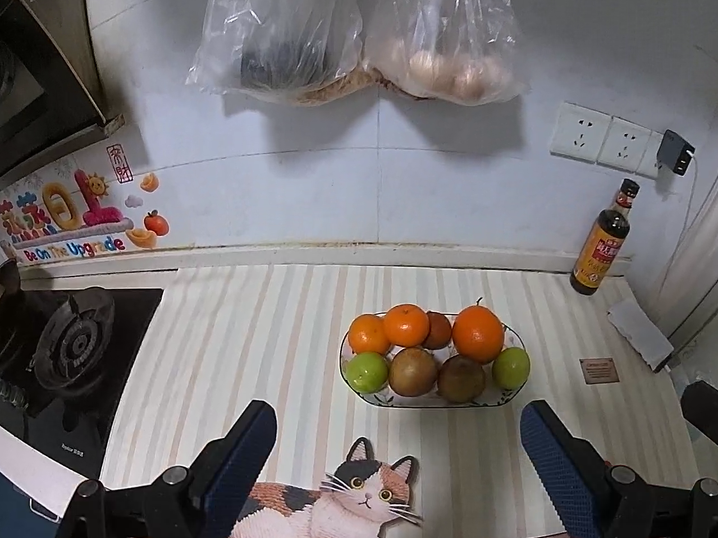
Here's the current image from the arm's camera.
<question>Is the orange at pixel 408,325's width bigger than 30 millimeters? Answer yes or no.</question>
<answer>yes</answer>
